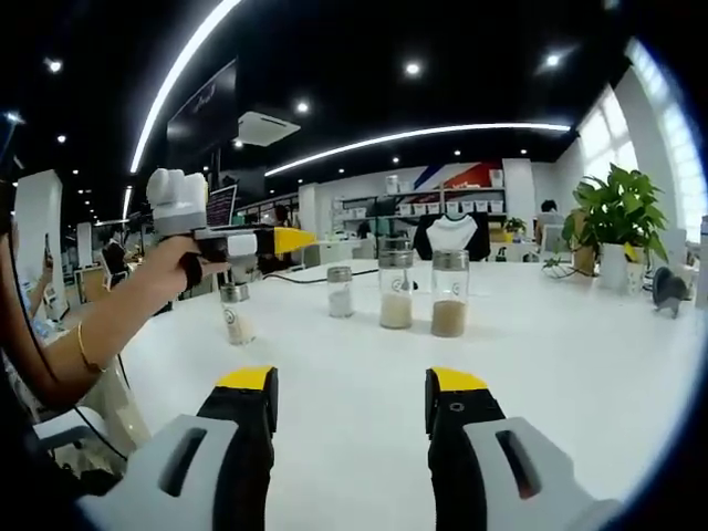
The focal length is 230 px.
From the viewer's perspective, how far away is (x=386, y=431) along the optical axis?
150 mm

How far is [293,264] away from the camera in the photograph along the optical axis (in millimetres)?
2554

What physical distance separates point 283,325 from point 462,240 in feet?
3.413

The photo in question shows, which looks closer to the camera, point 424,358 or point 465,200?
point 424,358

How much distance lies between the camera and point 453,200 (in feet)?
15.140

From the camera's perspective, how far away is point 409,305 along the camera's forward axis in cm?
35.8

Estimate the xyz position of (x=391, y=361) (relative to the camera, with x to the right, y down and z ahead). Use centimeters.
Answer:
(4.7, 11.7, 26.5)

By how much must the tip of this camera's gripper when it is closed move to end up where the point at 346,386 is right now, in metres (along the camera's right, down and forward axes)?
(-0.017, 0.070, 0.091)

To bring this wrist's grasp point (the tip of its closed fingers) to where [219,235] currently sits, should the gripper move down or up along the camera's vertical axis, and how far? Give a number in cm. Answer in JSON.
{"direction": "up", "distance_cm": 8.7}

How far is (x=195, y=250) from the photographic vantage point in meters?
0.209

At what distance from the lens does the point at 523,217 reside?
3.759m

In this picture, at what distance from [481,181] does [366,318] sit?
5156 millimetres

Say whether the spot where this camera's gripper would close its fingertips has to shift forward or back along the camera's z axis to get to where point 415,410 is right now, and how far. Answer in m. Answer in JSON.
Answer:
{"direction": "forward", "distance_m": 0.044}

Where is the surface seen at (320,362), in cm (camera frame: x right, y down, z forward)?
(-4.0, 12.1, 27.1)

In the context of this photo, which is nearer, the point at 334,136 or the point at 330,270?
the point at 330,270

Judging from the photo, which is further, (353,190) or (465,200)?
(353,190)

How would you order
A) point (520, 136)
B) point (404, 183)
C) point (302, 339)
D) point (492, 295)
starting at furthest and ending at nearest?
point (404, 183), point (520, 136), point (492, 295), point (302, 339)

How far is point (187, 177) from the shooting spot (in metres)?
0.191

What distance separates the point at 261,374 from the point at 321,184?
5.946 m

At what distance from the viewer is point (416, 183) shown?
518.4 cm

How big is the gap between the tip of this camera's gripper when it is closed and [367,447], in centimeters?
8.1

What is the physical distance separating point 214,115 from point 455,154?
16.952ft

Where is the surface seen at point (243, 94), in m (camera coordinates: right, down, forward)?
(-1.402, -2.204, 2.174)

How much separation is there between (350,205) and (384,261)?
17.625 feet

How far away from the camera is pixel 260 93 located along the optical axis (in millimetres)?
2262

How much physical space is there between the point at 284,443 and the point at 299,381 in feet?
0.301

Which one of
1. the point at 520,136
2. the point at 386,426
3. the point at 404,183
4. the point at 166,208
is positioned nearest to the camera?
the point at 386,426
